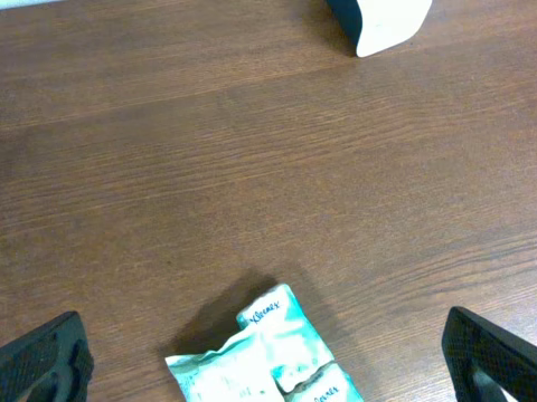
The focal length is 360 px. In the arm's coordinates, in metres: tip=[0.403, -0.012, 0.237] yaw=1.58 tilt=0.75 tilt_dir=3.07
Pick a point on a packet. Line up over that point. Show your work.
Packet: at (297, 350)
Where the gripper would land: (245, 317)
Gap right in the image ≈ 0.043 m
Gap up in the image ≈ -0.025 m
Image right, in the arm's axes = (cos(yaw), sin(yaw)) = (cos(1.58), sin(1.58)) = (-0.009, 1.000)
Image up, in the arm's axes = (-sin(yaw), cos(yaw)) = (-1.000, -0.009)
Move = gap right × image right + gap up × image up = 0.043 × (-0.009, 1.000) + (-0.025) × (-1.000, -0.009) = (0.025, 0.043) m
New position = tip + move = (0.403, -0.012) + (0.025, 0.043) = (0.428, 0.031) m
Length of the move = √(0.025² + 0.043²) = 0.050 m
Lined up already (within 0.02 m)? 0.050 ≥ 0.02, so no
